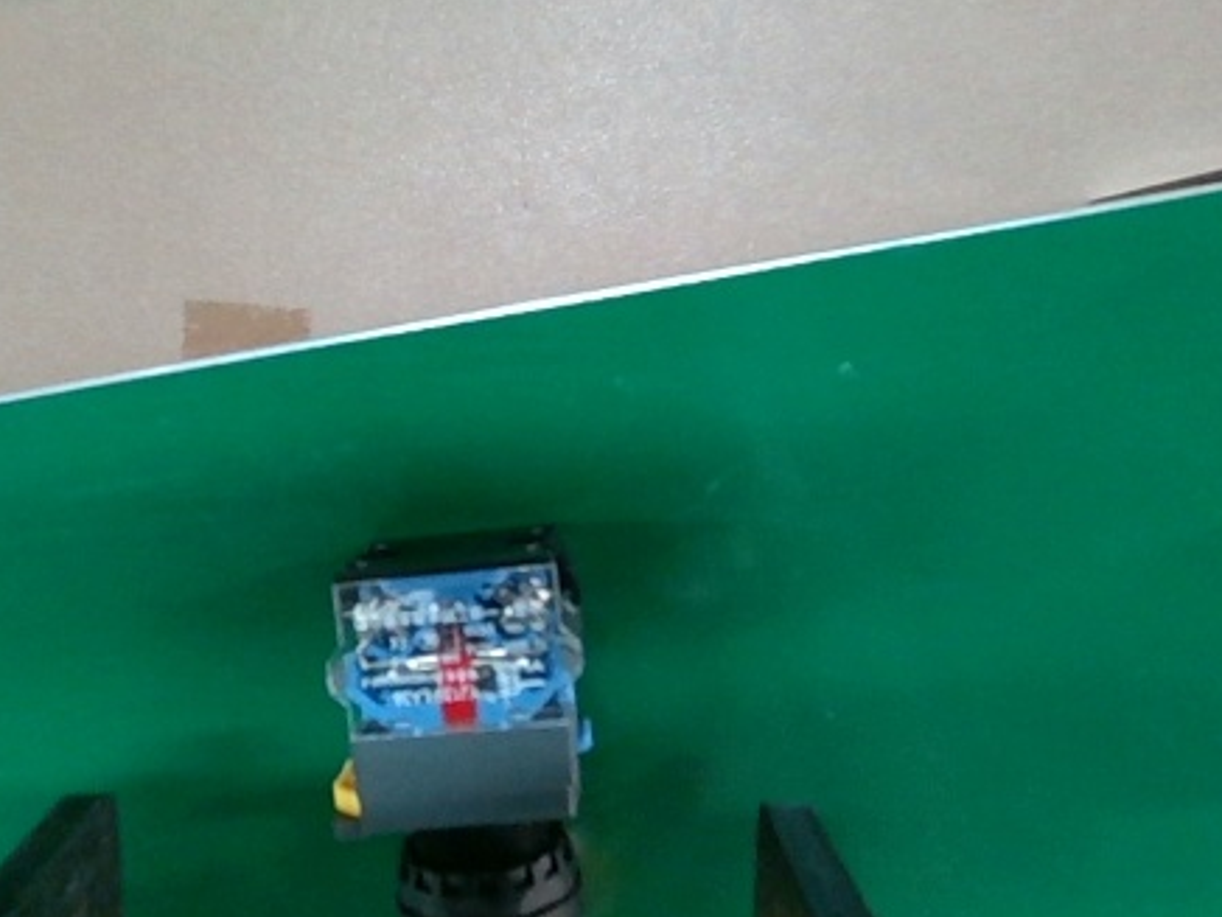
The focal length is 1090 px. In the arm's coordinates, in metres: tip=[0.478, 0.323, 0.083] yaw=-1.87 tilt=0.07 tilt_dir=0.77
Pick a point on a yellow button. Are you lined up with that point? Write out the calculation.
Yellow button: at (463, 741)
Spot straight below the gripper: (448, 831)
Error right in the picture ≈ 0.005 m
Error up in the picture ≈ 0.019 m
Picture right, in the arm's axes = (cos(yaw), sin(yaw)) = (cos(-1.87), sin(-1.87)) = (-0.295, -0.956)
Picture up, in the arm's axes = (-sin(yaw), cos(yaw)) = (0.956, -0.295)
Move = error right · picture right + error up · picture up = 0.005 · (-0.295, -0.956) + 0.019 · (0.956, -0.295) = (0.017, -0.010) m
Target = tip + move = (0.478, 0.323) + (0.017, -0.010) = (0.495, 0.313) m
Length of the move = √(0.017² + (-0.010)²) = 0.01972 m
Lined up (within 0.02 m)? 0.01972 < 0.02, so yes
